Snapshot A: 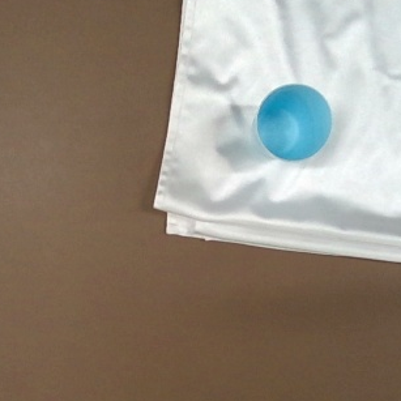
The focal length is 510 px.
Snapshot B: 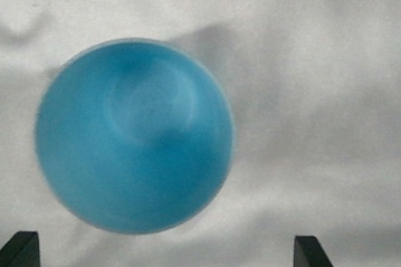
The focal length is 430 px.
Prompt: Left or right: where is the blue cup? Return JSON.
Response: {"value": "left"}

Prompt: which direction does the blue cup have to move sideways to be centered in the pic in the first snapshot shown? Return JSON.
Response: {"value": "left"}

